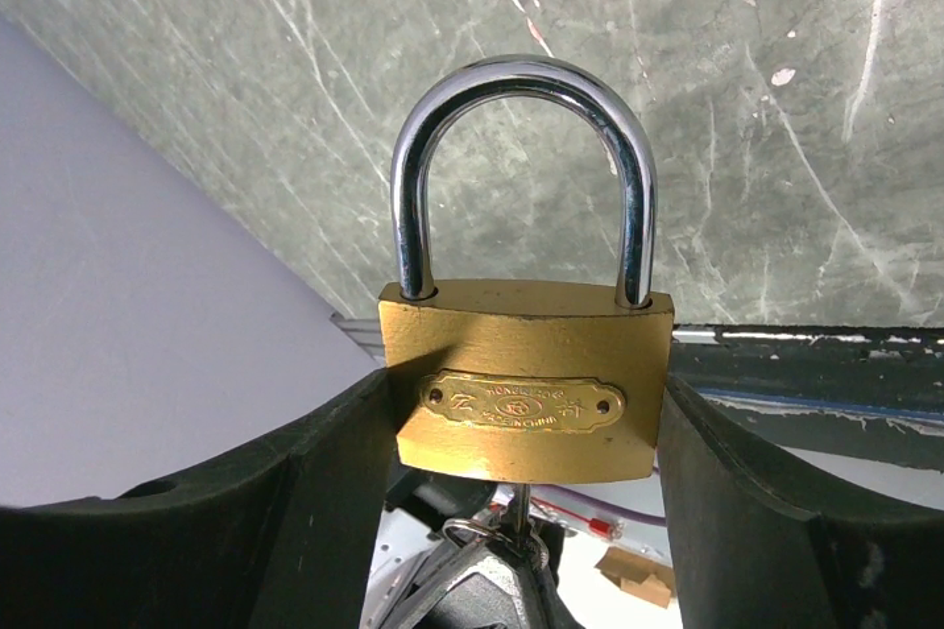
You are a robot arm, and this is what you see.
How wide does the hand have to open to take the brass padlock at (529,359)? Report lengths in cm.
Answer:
About 6cm.
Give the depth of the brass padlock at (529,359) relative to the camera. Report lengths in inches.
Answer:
About 5in.
